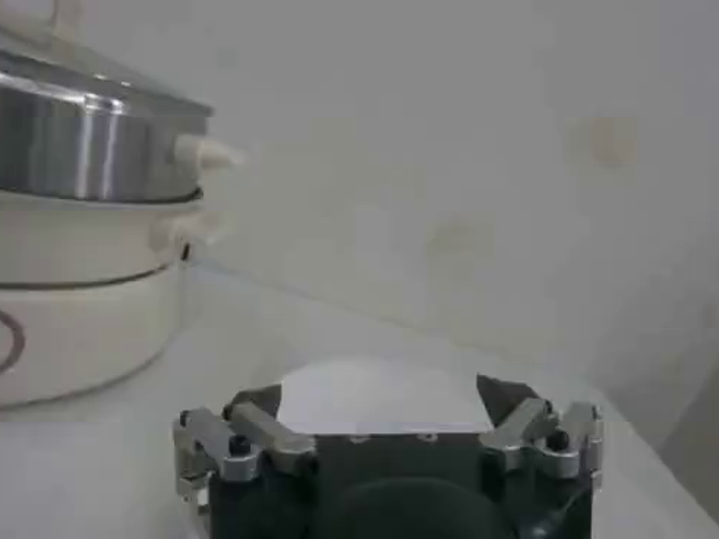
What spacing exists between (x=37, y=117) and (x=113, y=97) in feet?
0.145

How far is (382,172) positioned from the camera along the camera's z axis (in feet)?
2.090

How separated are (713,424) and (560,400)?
9.96 inches

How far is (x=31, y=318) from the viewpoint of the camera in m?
0.305

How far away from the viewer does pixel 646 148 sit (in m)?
0.593

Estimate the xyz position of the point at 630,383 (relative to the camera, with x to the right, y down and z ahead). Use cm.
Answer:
(37.5, 15.7, 66.1)

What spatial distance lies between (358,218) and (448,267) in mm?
138

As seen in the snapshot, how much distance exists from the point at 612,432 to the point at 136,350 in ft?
1.634

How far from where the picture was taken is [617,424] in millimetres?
558

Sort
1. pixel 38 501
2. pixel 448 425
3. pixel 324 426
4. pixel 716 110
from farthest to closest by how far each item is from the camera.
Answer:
pixel 716 110
pixel 448 425
pixel 324 426
pixel 38 501

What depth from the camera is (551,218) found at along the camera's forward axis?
62.4 cm

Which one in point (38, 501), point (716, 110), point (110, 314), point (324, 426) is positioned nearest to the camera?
point (38, 501)

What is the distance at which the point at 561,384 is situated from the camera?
0.646m

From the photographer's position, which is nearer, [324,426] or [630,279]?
[324,426]

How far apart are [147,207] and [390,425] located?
273 mm

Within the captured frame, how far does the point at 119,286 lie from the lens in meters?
0.348

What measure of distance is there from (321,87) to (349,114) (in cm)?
5.0

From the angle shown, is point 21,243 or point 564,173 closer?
point 21,243

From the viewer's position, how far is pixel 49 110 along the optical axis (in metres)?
0.270

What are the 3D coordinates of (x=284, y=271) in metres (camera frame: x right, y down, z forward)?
(-0.105, 0.003, 0.683)

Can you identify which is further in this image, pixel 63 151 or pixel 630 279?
pixel 630 279

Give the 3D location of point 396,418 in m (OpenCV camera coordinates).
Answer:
(0.034, 0.138, 0.449)

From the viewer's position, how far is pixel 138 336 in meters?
0.382
